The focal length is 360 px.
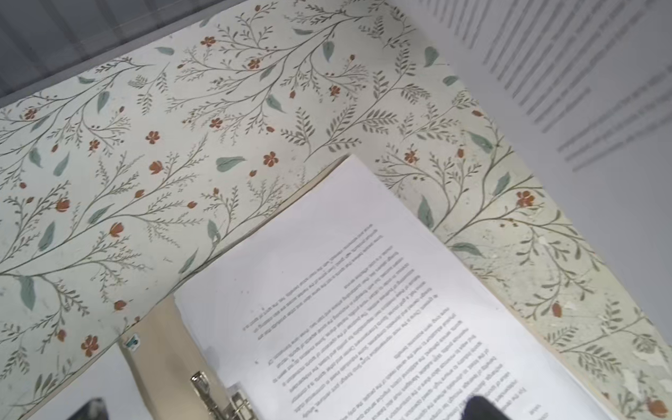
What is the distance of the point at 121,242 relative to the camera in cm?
33.0

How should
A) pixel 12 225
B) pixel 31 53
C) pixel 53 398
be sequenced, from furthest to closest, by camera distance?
1. pixel 31 53
2. pixel 12 225
3. pixel 53 398

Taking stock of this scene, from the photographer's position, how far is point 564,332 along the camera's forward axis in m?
0.308

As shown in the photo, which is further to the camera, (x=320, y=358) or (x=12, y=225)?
(x=12, y=225)

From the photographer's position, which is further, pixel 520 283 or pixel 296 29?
pixel 296 29

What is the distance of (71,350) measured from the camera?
0.288 m

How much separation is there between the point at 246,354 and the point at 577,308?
26.9 cm

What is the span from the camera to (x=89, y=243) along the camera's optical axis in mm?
329

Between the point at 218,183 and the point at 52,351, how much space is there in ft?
0.687

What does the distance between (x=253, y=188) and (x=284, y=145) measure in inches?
2.23

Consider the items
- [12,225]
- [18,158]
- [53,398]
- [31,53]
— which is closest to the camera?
[53,398]

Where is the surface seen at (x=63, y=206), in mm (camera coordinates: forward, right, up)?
(345, -293, 4)

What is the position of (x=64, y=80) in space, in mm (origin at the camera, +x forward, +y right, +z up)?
(417, -352, 157)

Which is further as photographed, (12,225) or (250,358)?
(12,225)

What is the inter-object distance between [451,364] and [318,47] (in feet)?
1.142

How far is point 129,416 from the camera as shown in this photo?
267 mm

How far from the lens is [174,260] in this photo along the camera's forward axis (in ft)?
1.065

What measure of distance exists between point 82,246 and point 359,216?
278mm

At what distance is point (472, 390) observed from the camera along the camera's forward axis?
28.5cm

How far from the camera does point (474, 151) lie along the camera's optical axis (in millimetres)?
377

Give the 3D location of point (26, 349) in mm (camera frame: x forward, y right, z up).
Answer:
(286, -283, -119)

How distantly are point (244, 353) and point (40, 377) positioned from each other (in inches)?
7.29

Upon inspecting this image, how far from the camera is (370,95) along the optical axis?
1.333 feet
